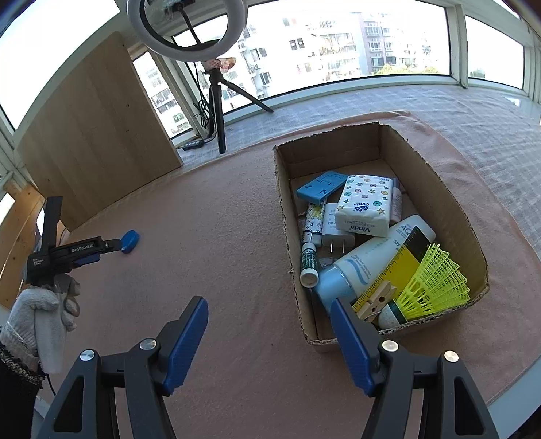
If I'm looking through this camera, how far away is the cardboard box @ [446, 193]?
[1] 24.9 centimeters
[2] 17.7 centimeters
2
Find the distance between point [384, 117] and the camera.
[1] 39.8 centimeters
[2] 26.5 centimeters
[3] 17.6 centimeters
1
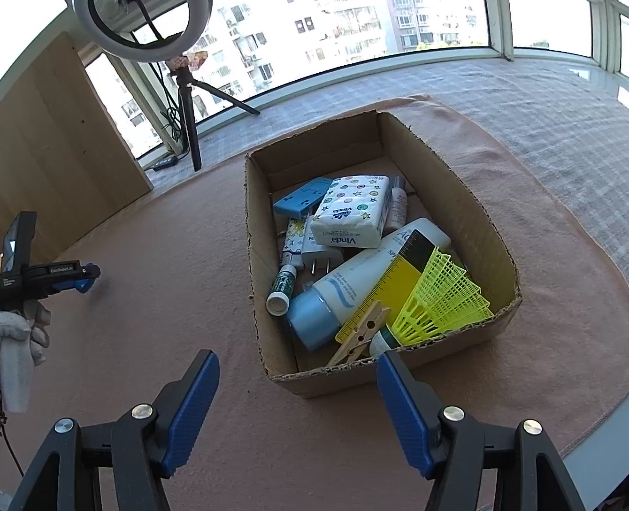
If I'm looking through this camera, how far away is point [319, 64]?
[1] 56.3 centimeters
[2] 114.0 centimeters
1
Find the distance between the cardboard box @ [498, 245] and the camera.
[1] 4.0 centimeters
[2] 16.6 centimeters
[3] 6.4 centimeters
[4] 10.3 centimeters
2
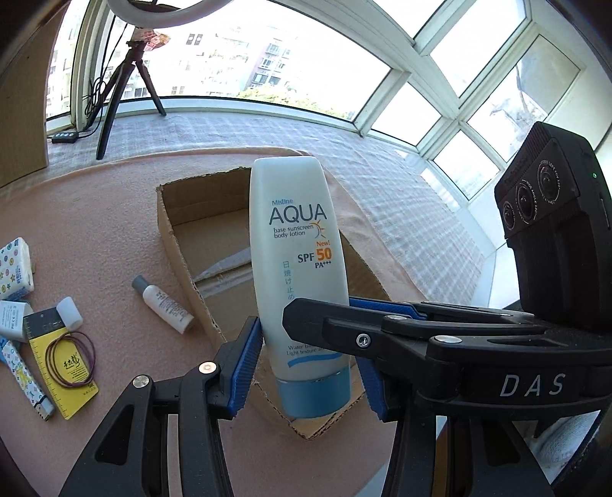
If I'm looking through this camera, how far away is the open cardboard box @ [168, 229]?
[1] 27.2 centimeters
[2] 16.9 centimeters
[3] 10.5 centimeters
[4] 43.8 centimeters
2
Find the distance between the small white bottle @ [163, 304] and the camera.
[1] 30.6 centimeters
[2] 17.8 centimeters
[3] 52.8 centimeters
2
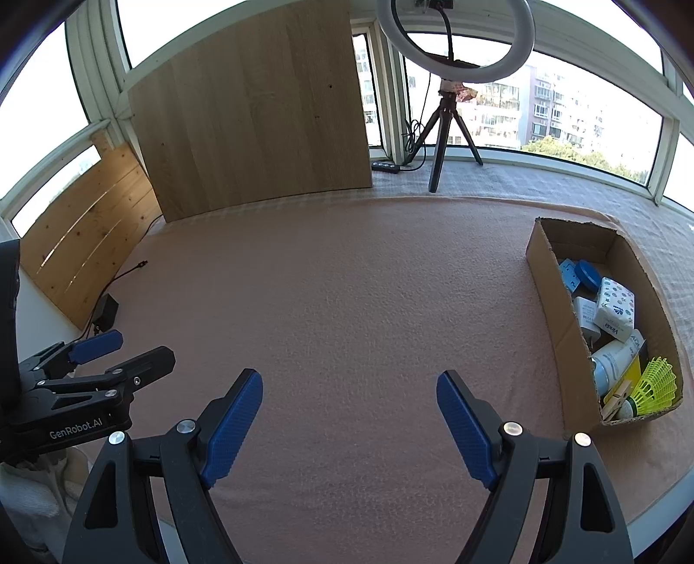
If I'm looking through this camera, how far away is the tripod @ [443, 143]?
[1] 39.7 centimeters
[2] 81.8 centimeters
1
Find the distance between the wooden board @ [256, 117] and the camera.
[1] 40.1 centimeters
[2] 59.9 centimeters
1
